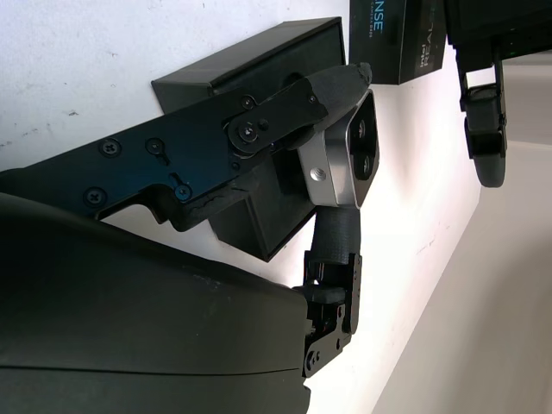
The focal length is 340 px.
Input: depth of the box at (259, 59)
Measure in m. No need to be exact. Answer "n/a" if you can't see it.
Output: 0.13 m
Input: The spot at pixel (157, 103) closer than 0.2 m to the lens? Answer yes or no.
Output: yes
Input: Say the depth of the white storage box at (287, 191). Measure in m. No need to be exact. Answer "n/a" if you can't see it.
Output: n/a
